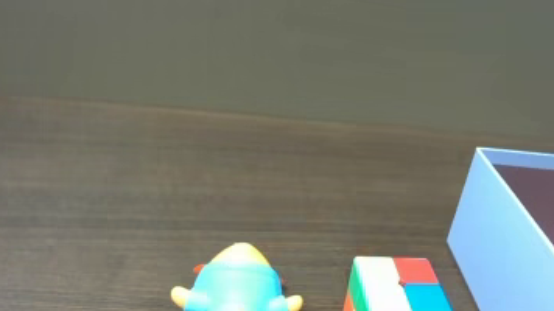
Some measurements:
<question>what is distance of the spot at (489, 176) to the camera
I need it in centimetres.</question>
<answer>Roughly 34.9 cm</answer>
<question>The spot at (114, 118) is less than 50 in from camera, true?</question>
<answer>Yep</answer>
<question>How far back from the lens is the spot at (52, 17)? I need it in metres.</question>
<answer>Roughly 0.578 m</answer>
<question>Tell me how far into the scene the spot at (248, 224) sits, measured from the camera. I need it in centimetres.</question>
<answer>Roughly 42.0 cm</answer>
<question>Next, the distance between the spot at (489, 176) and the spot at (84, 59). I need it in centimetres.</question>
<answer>Roughly 46.5 cm</answer>
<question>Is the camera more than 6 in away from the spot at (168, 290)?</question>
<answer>Yep</answer>
